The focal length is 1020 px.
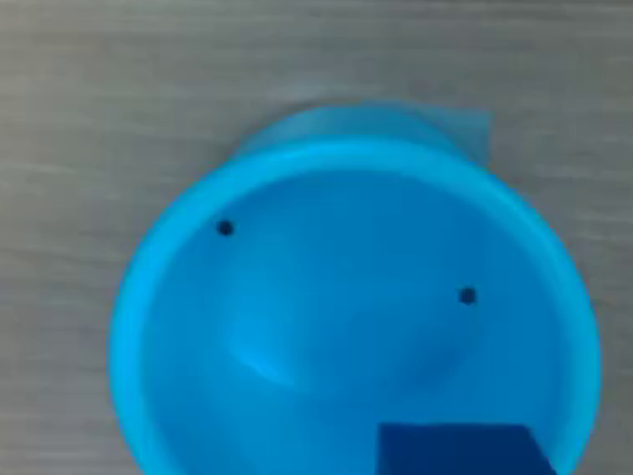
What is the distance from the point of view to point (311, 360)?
0.930 ft

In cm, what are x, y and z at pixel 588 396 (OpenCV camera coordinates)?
(5.4, 3.2, 21.1)

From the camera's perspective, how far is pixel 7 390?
0.30 metres

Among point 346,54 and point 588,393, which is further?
point 346,54

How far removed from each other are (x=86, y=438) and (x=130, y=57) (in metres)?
0.11

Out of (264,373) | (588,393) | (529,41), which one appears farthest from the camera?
(264,373)

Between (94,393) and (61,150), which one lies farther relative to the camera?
(94,393)

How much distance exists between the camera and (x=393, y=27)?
0.854 ft

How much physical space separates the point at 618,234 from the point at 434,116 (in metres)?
0.06

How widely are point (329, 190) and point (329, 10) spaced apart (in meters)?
0.05

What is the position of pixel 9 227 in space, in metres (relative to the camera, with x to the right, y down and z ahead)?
(-0.085, -0.003, 0.280)

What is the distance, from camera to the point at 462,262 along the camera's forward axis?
27.2 cm

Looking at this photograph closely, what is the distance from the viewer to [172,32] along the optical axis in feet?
0.86

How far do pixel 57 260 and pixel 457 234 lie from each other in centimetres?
11.0

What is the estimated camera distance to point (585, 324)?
0.20m

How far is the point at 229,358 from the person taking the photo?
275 millimetres

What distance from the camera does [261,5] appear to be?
10.20 inches

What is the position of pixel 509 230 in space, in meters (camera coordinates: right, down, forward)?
(0.037, -0.001, 0.200)

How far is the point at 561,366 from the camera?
0.21m

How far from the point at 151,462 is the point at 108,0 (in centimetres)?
11.7

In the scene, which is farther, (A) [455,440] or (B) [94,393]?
(B) [94,393]

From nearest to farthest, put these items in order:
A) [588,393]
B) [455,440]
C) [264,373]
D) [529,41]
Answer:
1. [455,440]
2. [588,393]
3. [529,41]
4. [264,373]
